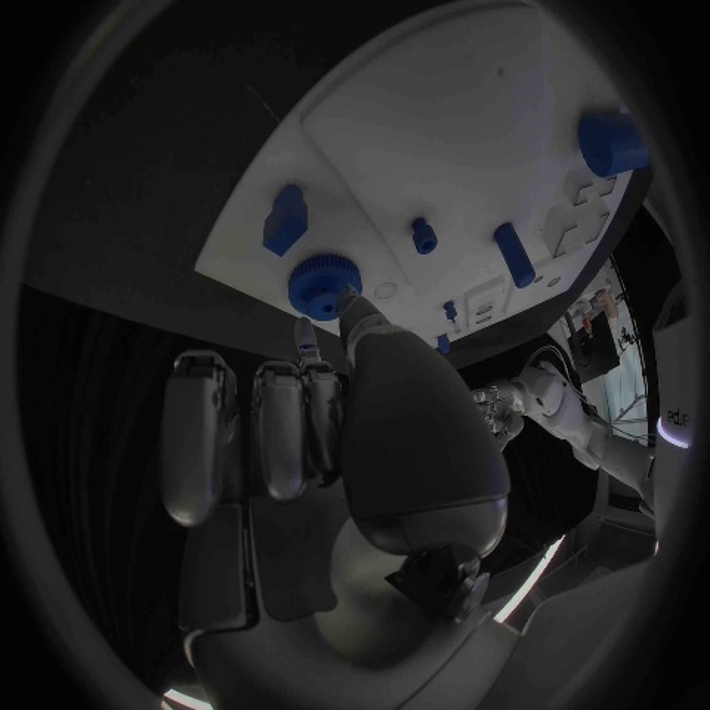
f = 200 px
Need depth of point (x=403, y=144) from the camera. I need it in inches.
2.6in.

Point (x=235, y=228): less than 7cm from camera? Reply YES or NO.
NO.

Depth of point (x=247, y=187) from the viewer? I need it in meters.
0.082m.

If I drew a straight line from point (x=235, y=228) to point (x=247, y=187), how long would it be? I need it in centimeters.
2.6cm.

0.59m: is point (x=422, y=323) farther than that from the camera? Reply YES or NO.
NO.

